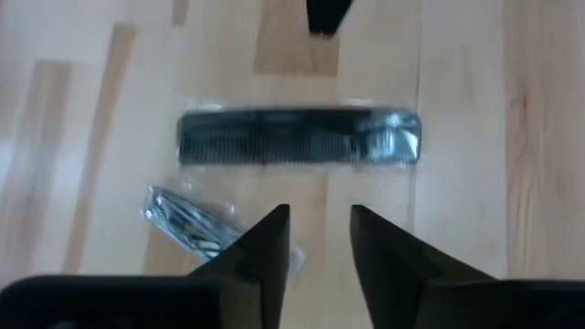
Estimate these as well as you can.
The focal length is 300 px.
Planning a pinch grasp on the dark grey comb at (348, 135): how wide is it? 2.8 centimeters.
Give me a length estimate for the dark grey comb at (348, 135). 12.6 centimeters.
